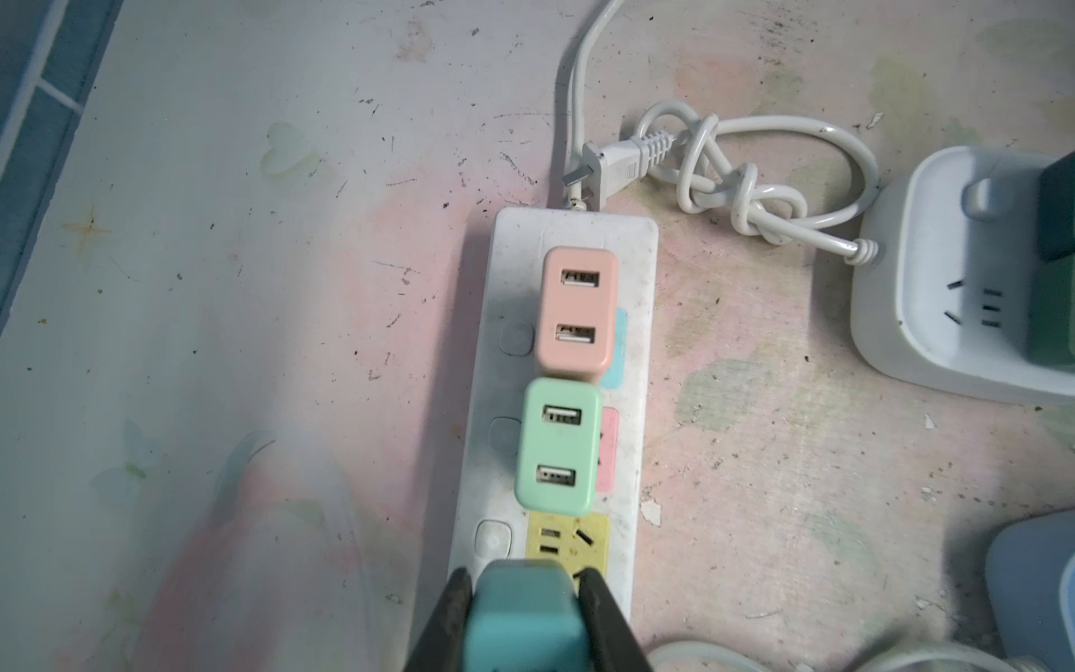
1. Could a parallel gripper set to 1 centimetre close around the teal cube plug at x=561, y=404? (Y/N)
N
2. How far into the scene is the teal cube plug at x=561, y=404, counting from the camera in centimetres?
13
